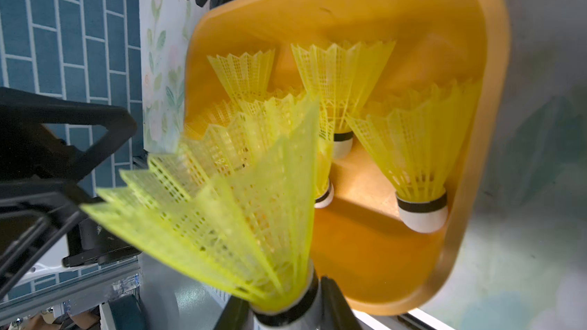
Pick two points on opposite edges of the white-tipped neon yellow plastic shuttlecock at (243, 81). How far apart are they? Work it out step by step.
Actual size ≈ 3.9 cm
Endpoints: (241, 55), (245, 100)
Size in pixels = √((245 − 241)² + (100 − 55)²) = 45 px
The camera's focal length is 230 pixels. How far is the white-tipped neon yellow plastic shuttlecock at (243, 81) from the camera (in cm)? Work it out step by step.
Depth = focal length × actual size ÷ size in pixels = 230 × 3.9 ÷ 45 = 19.9 cm
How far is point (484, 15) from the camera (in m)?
0.082
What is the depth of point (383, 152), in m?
0.133
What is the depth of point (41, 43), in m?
0.496
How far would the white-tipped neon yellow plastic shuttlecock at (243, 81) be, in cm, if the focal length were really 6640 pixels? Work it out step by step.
Depth = focal length × actual size ÷ size in pixels = 6640 × 3.9 ÷ 45 = 575.5 cm
